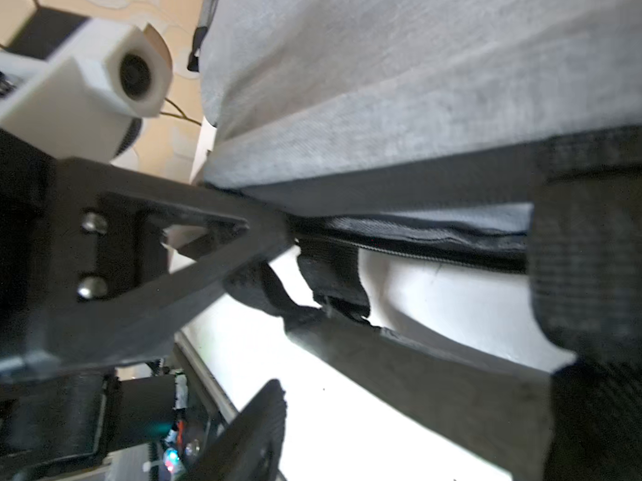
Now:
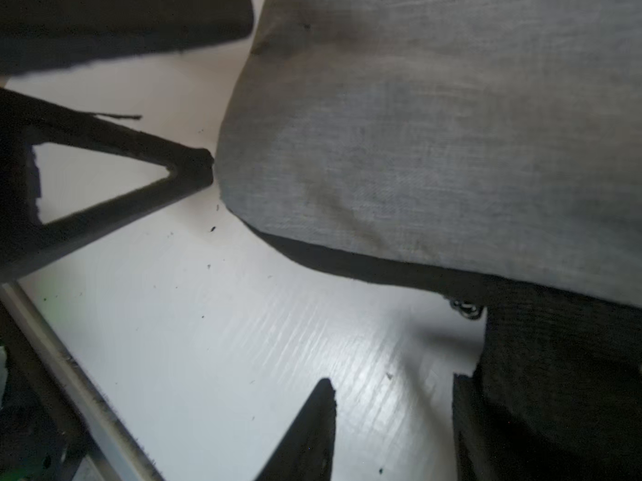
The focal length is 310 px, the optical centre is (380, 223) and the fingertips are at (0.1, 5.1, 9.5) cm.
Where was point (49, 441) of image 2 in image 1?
[204, 417]
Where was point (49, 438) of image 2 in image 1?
[204, 416]
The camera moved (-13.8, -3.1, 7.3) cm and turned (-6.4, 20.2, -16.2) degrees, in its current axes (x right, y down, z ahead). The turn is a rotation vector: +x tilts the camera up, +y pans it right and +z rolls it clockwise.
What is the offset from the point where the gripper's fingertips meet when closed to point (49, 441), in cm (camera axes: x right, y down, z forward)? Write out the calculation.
In image 1: (204, 417)
Lens distortion: small, but non-square pixels can throw off triangulation
Estimated depth ≈ 17.3 cm
Right of the camera ≈ -18.5 cm
Down from the camera ≈ 11.4 cm
Offset = (right, down, depth) - fingertips = (-18.5, 11.4, 17.3) - (0.1, 5.1, 9.5) = (-18.6, 6.3, 7.8) cm
Between the fingers? no
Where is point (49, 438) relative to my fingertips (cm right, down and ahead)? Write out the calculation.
In image 1: (204, 416)
Lens distortion: small, but non-square pixels can throw off triangulation
Estimated depth ≈ 17.4 cm
Right of the camera ≈ -18.6 cm
Down from the camera ≈ 11.3 cm
Offset = (right, down, depth) - fingertips = (-18.6, 11.3, 17.4) - (0.1, 5.1, 9.5) = (-18.7, 6.2, 7.9) cm
Between the fingers? no
